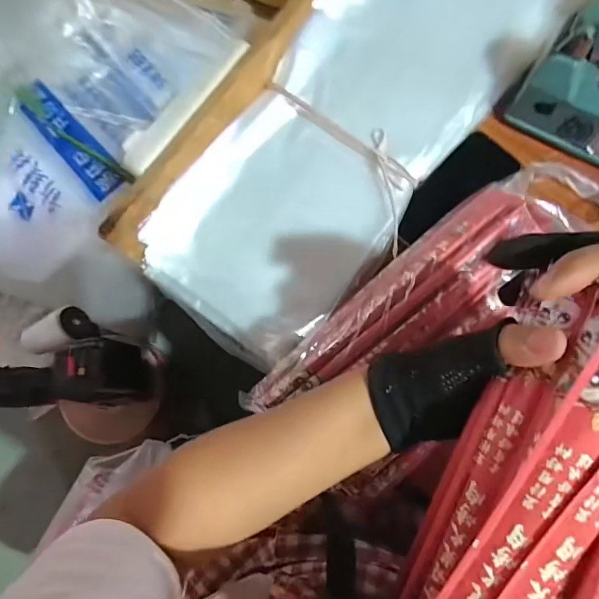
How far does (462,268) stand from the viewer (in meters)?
0.389

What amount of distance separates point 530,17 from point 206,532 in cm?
56.7

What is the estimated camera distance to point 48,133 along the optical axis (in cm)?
75.4

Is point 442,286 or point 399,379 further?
point 442,286

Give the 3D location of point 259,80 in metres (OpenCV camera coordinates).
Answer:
(-0.041, -0.234, 0.505)

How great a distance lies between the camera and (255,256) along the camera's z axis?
484 millimetres

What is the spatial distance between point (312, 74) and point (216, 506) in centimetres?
45.2

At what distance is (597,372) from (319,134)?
0.392 meters

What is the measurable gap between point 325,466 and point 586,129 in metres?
0.420

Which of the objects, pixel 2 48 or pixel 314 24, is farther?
pixel 2 48

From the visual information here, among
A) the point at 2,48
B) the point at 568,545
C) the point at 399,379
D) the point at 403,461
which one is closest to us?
the point at 568,545

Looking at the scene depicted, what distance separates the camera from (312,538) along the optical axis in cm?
38.1

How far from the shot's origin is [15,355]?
906 mm

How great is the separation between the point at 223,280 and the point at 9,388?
43.8 centimetres

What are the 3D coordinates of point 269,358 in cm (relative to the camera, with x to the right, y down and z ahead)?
(-3.0, 6.7, 45.6)

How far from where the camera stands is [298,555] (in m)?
0.375

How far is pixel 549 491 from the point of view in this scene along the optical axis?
195mm

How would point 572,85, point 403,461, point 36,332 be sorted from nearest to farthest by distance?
point 403,461, point 572,85, point 36,332

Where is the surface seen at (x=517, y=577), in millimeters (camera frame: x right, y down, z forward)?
(116, 148, 205)

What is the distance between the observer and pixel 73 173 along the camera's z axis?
0.723 m

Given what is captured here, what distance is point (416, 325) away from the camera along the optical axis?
15.31 inches

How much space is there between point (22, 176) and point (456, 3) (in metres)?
0.681

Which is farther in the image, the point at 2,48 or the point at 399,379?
the point at 2,48
